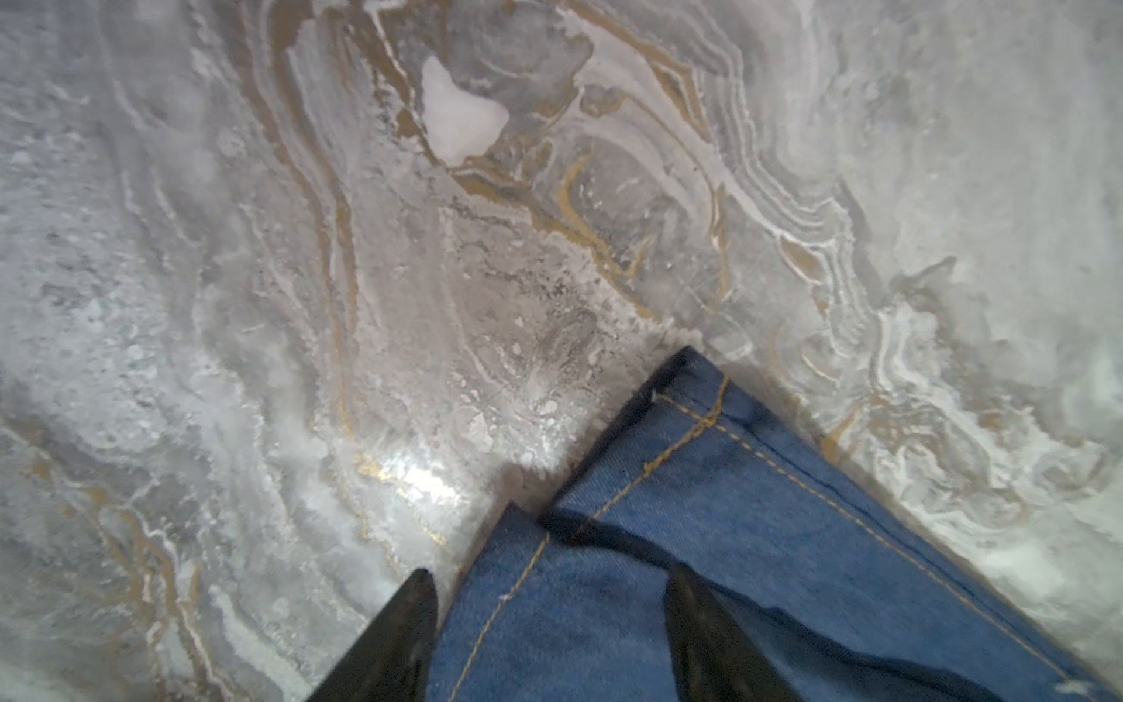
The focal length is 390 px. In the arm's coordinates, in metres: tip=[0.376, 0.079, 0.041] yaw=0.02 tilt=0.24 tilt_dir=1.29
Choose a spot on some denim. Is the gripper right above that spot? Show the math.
Denim: at (699, 486)
Spot straight below the gripper: (545, 516)
Gap right in the picture ≈ 0.047 m
Gap up in the picture ≈ 0.008 m
Picture right, in the arm's axes = (cos(yaw), sin(yaw)) = (cos(0.02), sin(0.02)) = (1.000, 0.020)
Picture up, in the arm's axes = (-sin(yaw), cos(yaw)) = (-0.020, 1.000)
Move = gap right * picture right + gap up * picture up = 0.047 * (1.000, 0.020) + 0.008 * (-0.020, 1.000) = (0.047, 0.009) m
Goal = tip + move = (0.376, 0.079) + (0.047, 0.009) = (0.423, 0.088) m
Length of the move = sqrt(0.047^2 + 0.009^2) = 0.048 m
Lined up (within 0.02 m)? 0.048 >= 0.02, so no
